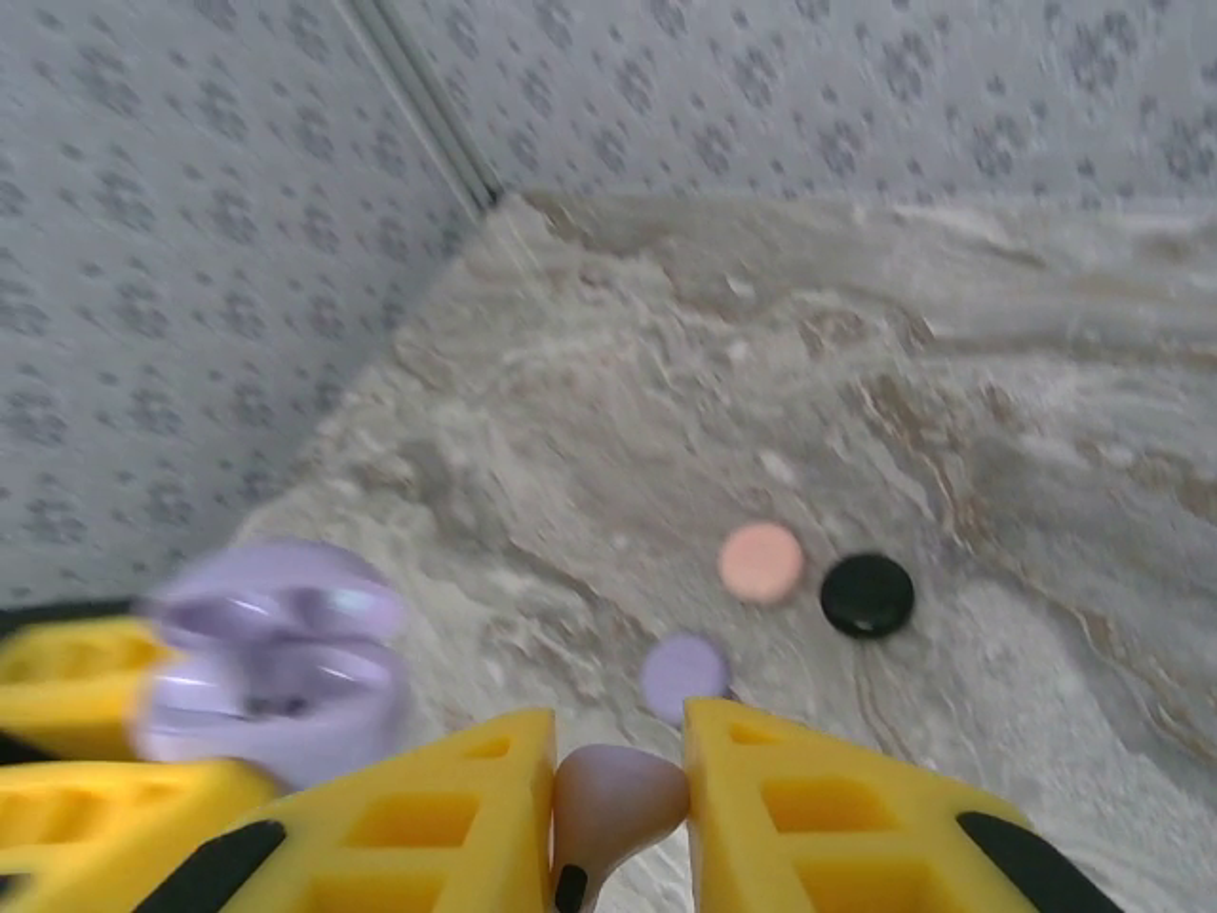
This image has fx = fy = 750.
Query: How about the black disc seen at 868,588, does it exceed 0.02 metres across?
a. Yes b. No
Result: a
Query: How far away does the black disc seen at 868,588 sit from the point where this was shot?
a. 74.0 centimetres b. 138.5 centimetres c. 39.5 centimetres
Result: c
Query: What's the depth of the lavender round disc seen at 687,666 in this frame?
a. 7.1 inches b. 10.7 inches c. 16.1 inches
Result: c
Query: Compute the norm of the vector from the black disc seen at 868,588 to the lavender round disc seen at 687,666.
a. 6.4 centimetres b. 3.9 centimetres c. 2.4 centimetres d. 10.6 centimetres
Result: d
